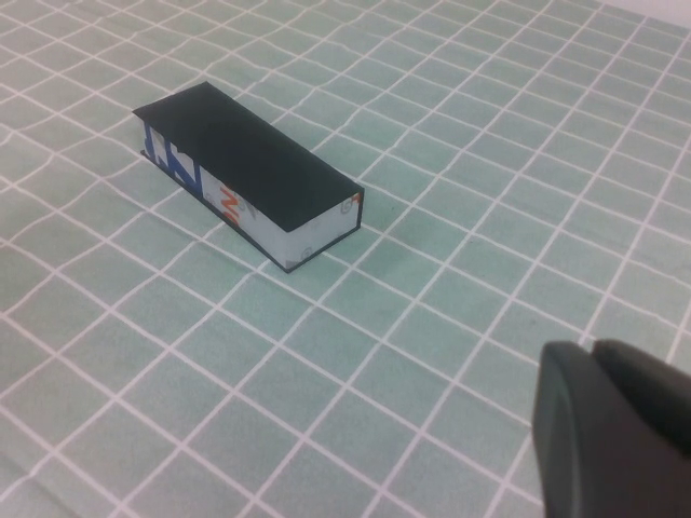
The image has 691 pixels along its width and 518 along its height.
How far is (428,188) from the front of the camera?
51.1cm

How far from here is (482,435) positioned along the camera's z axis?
0.357 m

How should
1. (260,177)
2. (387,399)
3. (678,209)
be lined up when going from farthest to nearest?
1. (678,209)
2. (260,177)
3. (387,399)

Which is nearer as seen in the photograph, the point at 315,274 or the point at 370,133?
the point at 315,274

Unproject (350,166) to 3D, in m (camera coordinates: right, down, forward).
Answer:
(0.006, -0.086, 0.525)

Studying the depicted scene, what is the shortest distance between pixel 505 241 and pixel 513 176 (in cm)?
8.2

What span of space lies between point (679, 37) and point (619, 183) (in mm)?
311

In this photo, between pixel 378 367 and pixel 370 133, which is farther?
pixel 370 133

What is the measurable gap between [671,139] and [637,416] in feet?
1.876

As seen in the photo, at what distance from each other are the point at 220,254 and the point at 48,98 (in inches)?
9.99

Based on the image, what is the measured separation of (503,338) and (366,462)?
123 millimetres

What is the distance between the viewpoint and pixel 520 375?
0.387m

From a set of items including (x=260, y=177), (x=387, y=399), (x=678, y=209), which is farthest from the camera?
(x=678, y=209)

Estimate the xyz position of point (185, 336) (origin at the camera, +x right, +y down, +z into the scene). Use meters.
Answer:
(-0.095, 0.038, 0.394)

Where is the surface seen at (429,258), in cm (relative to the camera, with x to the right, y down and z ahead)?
(6.0, -1.0, 45.3)

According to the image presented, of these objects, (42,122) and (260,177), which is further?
(42,122)

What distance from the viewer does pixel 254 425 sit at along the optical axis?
0.352 meters

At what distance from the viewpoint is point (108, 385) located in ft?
1.200

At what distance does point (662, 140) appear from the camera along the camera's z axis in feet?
1.889

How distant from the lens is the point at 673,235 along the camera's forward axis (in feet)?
1.596

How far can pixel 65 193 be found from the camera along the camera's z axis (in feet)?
1.581

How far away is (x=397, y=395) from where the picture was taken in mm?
372

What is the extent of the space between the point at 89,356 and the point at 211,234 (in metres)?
0.121
